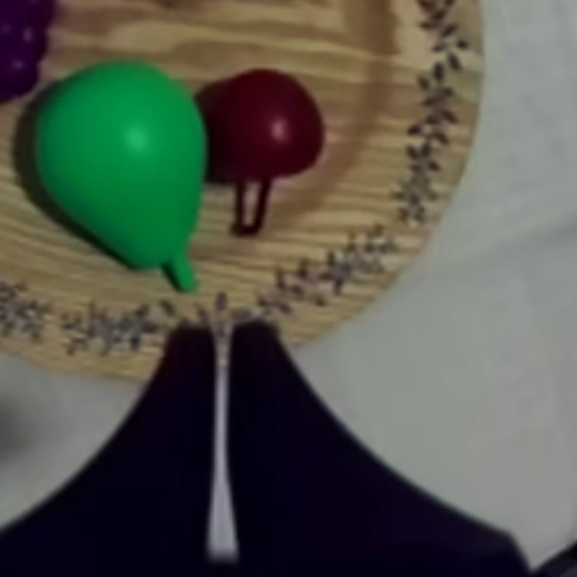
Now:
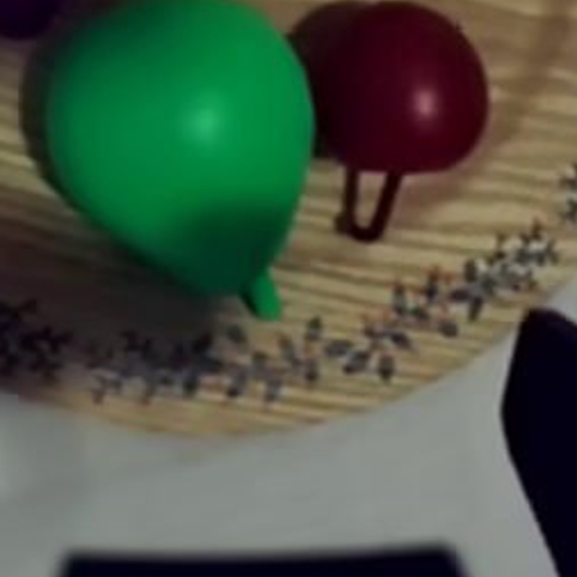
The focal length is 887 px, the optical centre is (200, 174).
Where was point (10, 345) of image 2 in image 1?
[8, 313]
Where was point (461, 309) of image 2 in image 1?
[328, 286]
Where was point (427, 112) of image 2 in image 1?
[279, 132]
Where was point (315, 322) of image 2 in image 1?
[222, 296]
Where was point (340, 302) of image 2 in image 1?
[239, 282]
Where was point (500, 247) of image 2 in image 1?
[352, 242]
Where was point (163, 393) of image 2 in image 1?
[116, 348]
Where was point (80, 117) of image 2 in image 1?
[58, 135]
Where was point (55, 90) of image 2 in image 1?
[41, 122]
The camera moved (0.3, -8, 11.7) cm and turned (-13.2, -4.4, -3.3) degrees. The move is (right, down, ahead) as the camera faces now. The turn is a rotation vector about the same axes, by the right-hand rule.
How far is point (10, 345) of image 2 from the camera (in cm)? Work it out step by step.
Match in image 1: (8, 313)
Lens distortion: too large to triangulate
Depth: about 25.1 cm
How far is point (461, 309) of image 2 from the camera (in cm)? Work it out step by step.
Match in image 1: (328, 286)
Lens distortion: too large to triangulate
Depth: about 27.6 cm
